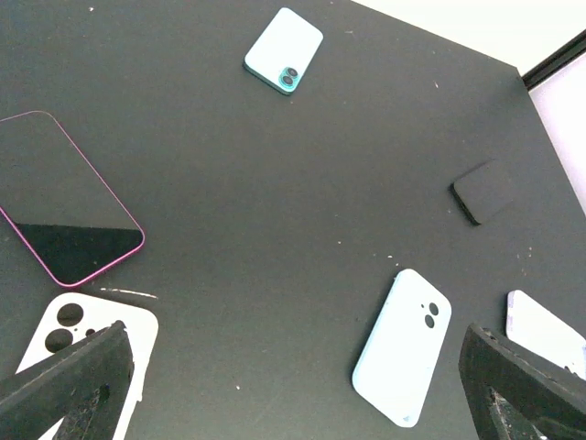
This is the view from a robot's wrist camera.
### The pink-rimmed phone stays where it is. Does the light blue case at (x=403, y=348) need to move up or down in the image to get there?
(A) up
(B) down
A

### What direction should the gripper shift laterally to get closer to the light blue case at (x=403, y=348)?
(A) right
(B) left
A

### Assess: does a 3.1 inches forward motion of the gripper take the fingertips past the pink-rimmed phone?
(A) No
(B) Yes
A

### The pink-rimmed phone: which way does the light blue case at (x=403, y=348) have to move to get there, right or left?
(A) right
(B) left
B

